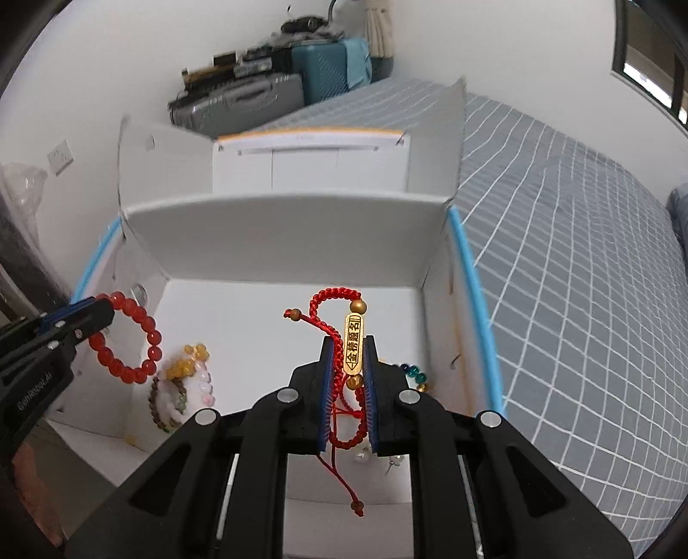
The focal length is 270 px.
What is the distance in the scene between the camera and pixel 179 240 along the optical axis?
0.236m

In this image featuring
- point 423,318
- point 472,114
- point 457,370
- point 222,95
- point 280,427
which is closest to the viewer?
point 280,427

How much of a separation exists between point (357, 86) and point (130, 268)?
110.5cm

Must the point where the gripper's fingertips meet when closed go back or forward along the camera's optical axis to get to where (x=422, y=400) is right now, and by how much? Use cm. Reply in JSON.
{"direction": "back", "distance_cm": 5.6}

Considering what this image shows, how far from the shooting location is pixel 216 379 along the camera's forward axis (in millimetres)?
224

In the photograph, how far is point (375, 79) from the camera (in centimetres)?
99.8

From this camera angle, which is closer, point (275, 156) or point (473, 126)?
point (275, 156)

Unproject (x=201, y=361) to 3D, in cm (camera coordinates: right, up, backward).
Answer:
(-15.3, -8.3, -22.9)

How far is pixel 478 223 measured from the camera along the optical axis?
37.9 cm

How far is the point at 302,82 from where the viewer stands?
0.750 m

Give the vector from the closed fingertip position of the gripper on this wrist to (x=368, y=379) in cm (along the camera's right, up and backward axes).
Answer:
(0.5, 0.1, 3.9)

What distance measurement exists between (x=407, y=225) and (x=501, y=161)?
1.808 feet

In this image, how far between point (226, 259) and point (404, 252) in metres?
0.184

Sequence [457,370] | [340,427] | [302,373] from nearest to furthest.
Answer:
[302,373], [457,370], [340,427]

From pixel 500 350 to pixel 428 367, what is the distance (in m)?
0.084

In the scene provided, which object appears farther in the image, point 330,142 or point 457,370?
point 330,142

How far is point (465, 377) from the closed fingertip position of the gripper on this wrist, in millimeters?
77

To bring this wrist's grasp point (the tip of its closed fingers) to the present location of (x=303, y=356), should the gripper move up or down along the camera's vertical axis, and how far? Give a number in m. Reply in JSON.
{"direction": "down", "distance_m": 0.036}

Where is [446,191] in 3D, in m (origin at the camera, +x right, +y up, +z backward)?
(0.083, 0.076, -0.211)

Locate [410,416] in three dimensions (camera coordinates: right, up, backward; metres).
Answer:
(0.018, -0.040, -0.069)

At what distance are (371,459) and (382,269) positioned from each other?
0.590ft

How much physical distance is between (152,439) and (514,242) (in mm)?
543

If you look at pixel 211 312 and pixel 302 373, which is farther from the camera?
pixel 211 312

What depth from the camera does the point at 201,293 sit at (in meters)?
0.283

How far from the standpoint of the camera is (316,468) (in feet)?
0.593

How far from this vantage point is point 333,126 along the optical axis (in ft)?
2.138

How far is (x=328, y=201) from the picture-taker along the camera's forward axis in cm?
20.2
